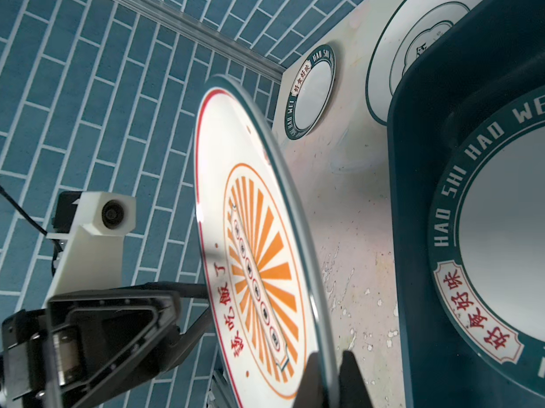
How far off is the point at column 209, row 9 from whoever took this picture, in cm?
Looks like 69.3 cm.
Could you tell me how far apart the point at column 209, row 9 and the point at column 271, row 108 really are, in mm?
They're about 256 mm apart.
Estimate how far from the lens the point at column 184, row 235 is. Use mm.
752 mm.
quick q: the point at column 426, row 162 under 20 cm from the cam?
no
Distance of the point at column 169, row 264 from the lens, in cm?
The camera is 73.8 cm from the point at column 169, row 264.
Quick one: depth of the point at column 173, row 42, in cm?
Its depth is about 75.5 cm.
